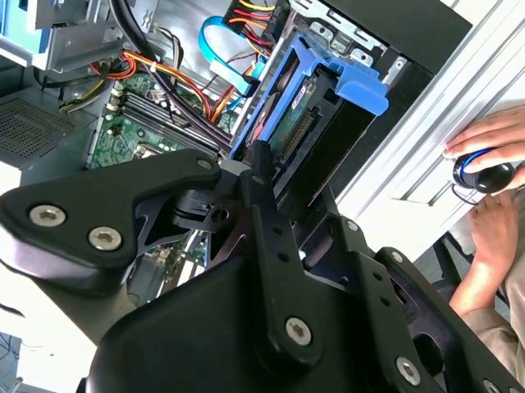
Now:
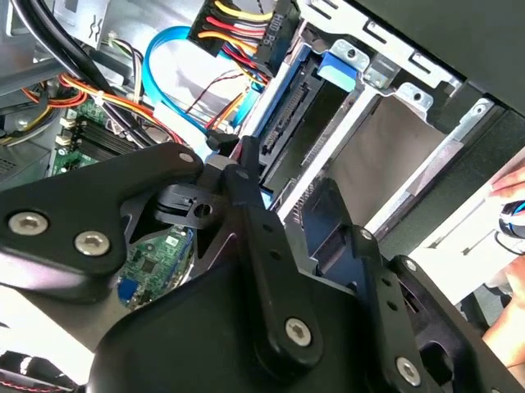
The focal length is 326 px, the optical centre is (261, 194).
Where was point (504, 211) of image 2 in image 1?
[456, 165]
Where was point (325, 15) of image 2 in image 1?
[304, 7]
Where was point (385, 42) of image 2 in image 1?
[340, 23]
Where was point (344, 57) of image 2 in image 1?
[317, 32]
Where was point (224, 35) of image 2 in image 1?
[246, 19]
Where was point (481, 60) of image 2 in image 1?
[394, 33]
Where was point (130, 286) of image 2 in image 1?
hidden
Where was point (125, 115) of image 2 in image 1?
[167, 82]
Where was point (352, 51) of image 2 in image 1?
[322, 29]
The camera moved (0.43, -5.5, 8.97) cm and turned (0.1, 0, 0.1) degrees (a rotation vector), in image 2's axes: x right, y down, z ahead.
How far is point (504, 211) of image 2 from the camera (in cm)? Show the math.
Same point in image 1: (456, 165)
Lens distortion: small
Without the rotation = (456, 165) rotated by (-0.1, 0, -0.1) degrees = (456, 165)
Parallax in x = 456 - 504 = -48 px
Pixels from centre = 456 - 261 = 195 px
Depth = (focal length · move right - pixels from centre · move ahead) / parallax = (326 · 0.43 - 195 · 8.97) / (-48) = (140.18 - 1749.15) / (-48) = -1608.97 / (-48) = 33.5 cm
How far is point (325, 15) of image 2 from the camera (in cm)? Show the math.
Same point in image 1: (304, 7)
Lens distortion: small
Without the rotation = (304, 7) rotated by (-0.1, 0, -0.1) degrees = (304, 8)
Parallax in x = 304 - 325 = -21 px
Pixels from centre = 304 - 261 = 43 px
Depth = (focal length · move right - pixels from centre · move ahead) / parallax = (326 · 0.43 - 43 · 8.97) / (-21) = (140.18 - 385.71) / (-21) = -245.53 / (-21) = 11.7 cm
